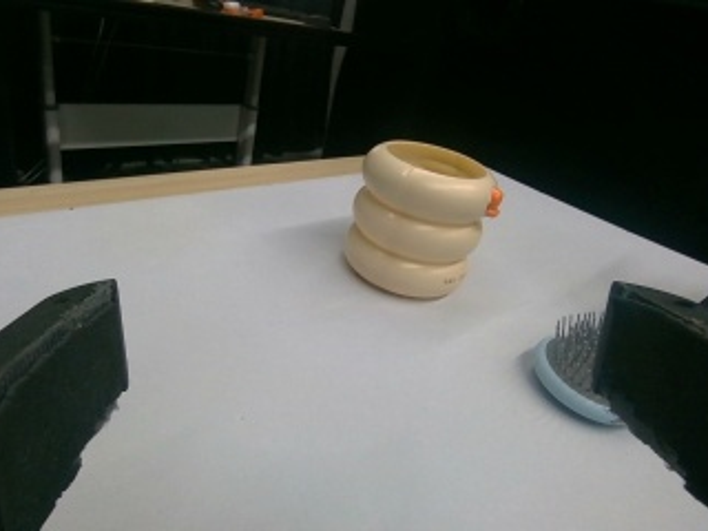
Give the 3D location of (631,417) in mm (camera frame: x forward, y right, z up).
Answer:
(89, 49, -27)

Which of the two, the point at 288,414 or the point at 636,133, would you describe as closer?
the point at 288,414

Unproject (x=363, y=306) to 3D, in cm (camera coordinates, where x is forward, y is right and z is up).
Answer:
(35.7, 0.6, -3.0)

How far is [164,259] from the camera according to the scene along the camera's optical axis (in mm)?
346

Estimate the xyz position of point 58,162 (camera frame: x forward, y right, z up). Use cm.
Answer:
(144.8, -93.8, 32.7)

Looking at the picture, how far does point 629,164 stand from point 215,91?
1435 millimetres

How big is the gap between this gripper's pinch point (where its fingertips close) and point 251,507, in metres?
0.14

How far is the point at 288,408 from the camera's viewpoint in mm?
255

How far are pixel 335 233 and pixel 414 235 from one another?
123 mm

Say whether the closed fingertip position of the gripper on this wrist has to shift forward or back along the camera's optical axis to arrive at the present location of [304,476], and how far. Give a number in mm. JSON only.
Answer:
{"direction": "forward", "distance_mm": 108}

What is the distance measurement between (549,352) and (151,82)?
174.9 centimetres

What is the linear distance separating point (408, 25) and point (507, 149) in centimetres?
51.5

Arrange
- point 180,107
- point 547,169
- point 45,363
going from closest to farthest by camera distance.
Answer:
point 45,363 < point 547,169 < point 180,107

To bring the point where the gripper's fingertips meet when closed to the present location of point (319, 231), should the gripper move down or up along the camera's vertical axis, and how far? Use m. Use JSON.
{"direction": "up", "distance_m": 0.040}

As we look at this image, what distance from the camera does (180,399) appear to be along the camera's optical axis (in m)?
0.24

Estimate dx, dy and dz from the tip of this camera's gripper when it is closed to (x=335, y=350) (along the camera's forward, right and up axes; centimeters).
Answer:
(19.2, -1.3, -4.7)

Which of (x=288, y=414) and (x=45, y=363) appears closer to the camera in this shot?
(x=45, y=363)

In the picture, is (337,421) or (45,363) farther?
(337,421)

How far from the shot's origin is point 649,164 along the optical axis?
1.27m

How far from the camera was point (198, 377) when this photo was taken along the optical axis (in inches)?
10.10

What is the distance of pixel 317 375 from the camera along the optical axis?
0.28 metres

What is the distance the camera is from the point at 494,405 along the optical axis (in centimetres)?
29.9

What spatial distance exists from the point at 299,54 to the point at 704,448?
8.044ft

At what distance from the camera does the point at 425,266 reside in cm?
36.2

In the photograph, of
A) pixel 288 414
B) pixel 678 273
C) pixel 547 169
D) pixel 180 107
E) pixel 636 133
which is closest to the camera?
pixel 288 414

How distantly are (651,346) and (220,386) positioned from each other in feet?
0.71

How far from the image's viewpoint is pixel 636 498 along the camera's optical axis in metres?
0.26
